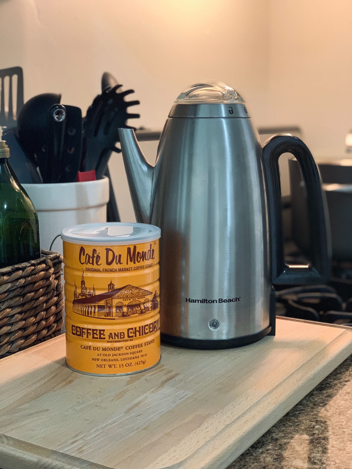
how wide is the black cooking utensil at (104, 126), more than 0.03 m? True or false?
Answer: True.
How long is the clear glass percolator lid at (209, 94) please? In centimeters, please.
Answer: 6.7 cm.
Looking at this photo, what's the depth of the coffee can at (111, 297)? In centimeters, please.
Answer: 74.9 cm.
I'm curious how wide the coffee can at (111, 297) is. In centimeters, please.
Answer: 9.1 cm.
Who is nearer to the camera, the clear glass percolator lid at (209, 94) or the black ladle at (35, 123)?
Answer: The clear glass percolator lid.
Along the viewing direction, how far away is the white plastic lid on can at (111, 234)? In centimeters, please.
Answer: 80.0 cm.
